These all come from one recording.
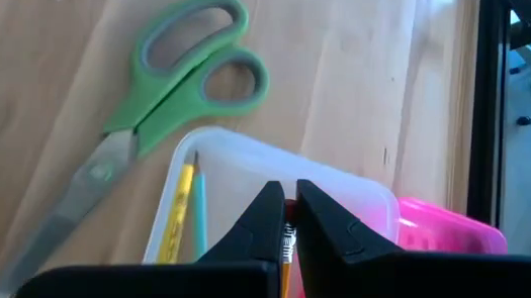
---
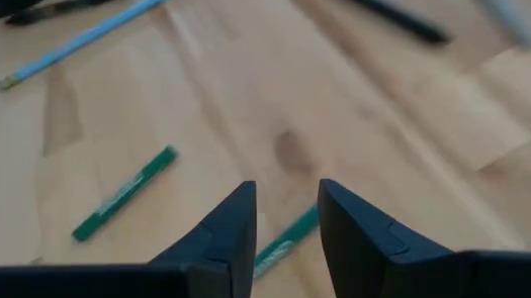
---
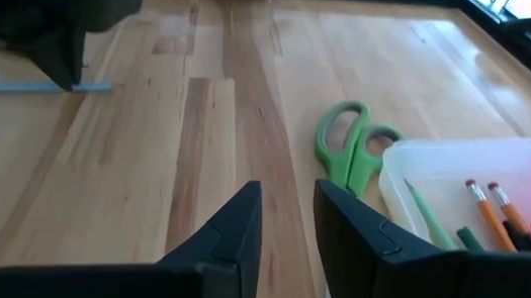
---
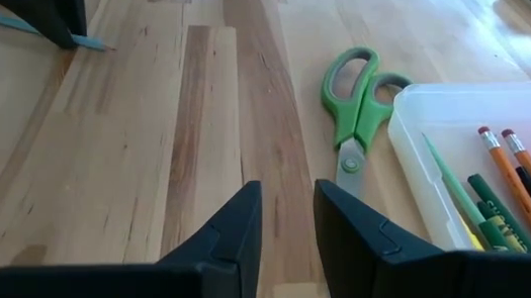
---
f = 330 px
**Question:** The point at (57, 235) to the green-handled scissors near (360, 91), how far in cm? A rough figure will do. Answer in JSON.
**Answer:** {"result_cm": 22}

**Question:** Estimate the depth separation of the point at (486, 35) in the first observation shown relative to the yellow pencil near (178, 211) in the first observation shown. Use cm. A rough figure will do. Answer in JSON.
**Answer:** {"result_cm": 17}

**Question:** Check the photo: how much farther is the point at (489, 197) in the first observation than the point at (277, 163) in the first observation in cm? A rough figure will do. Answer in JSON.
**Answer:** {"result_cm": 10}

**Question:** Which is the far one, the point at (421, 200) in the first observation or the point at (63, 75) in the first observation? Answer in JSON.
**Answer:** {"result": "point at (421, 200) in the first observation"}

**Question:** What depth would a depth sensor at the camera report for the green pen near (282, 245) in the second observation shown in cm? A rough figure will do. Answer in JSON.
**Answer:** {"result_cm": 16}

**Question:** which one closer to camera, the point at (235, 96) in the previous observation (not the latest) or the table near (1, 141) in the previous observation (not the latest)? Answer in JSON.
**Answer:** {"result": "table near (1, 141) in the previous observation (not the latest)"}

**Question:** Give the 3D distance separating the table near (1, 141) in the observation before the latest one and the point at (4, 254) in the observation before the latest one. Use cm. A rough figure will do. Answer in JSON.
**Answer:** {"result_cm": 10}

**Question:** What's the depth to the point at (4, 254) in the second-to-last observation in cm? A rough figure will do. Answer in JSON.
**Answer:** {"result_cm": 18}

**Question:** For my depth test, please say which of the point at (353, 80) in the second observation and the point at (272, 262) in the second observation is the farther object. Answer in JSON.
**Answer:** {"result": "point at (353, 80) in the second observation"}

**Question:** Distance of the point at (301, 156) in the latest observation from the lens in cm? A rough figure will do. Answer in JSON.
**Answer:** {"result_cm": 22}

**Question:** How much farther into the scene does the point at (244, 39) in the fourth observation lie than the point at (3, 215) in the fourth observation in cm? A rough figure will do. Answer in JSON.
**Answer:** {"result_cm": 12}

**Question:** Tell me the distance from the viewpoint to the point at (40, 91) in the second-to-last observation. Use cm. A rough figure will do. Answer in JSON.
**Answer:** {"result_cm": 28}

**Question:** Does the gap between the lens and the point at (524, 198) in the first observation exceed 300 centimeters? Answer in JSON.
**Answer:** {"result": false}

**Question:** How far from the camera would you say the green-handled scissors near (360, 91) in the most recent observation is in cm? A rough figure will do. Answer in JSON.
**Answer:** {"result_cm": 25}

